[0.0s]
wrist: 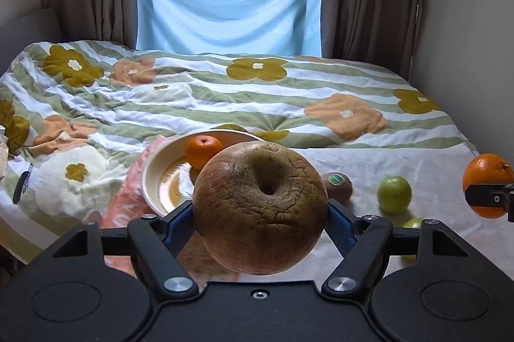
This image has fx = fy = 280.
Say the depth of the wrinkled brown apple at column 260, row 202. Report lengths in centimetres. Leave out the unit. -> 11.4
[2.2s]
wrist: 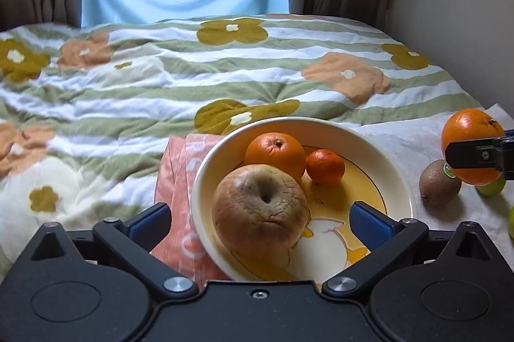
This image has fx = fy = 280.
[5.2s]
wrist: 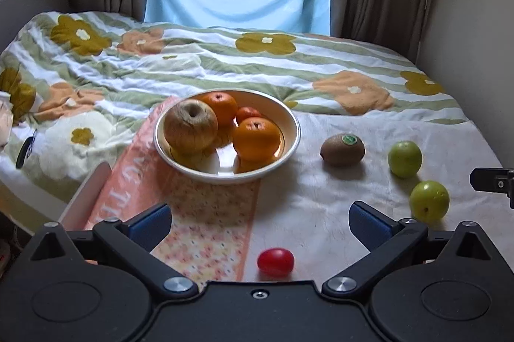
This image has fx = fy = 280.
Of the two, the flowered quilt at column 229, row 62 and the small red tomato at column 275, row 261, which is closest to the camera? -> small red tomato
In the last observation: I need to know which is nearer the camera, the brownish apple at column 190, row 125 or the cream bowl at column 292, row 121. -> brownish apple
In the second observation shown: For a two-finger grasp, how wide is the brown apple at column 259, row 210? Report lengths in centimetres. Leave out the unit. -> 6.8
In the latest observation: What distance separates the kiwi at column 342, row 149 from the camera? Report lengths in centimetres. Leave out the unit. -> 35.6
